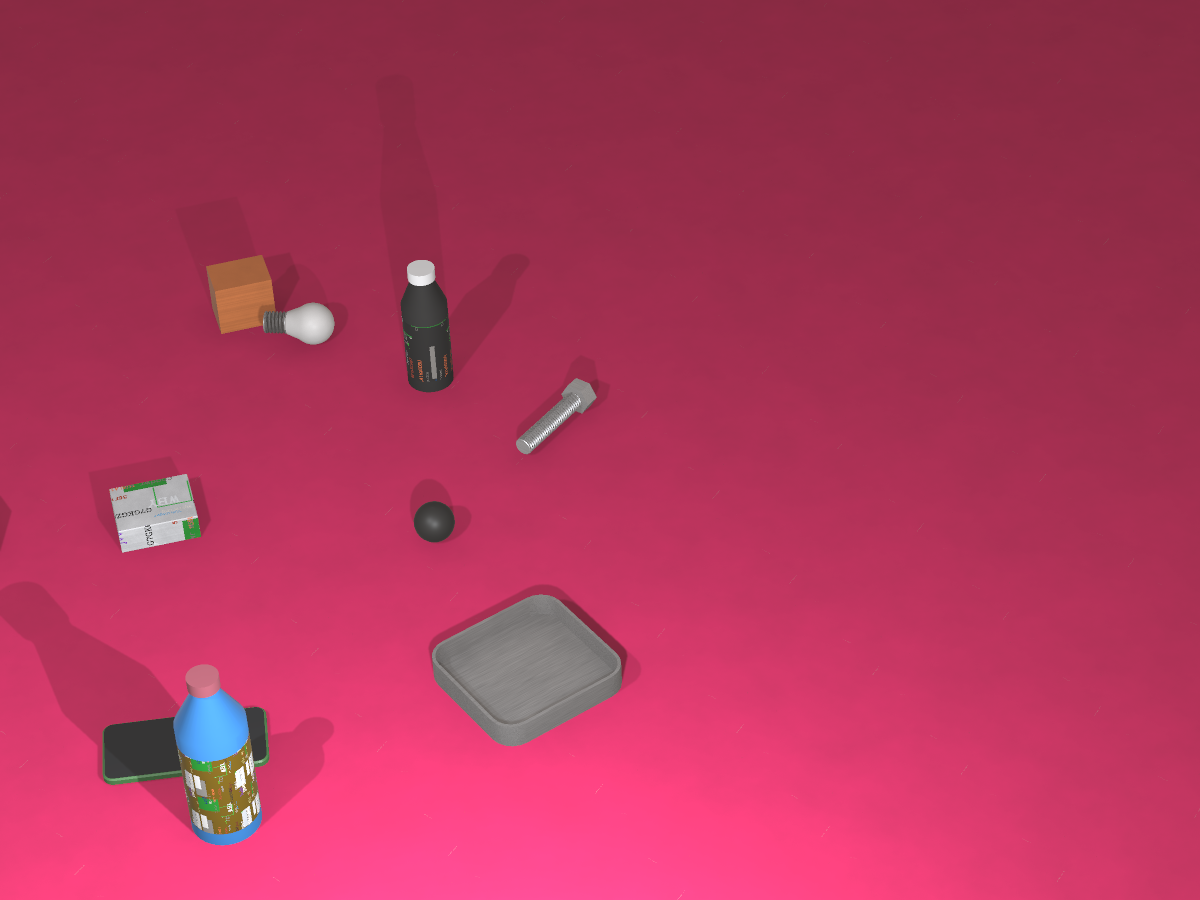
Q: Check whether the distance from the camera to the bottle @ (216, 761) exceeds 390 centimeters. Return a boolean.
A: false
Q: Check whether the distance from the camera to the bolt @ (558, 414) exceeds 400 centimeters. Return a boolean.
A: false
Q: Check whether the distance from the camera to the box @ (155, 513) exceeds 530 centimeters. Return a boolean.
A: false
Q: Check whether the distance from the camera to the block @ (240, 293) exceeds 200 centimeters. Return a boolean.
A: true
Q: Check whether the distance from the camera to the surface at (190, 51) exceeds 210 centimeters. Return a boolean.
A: true
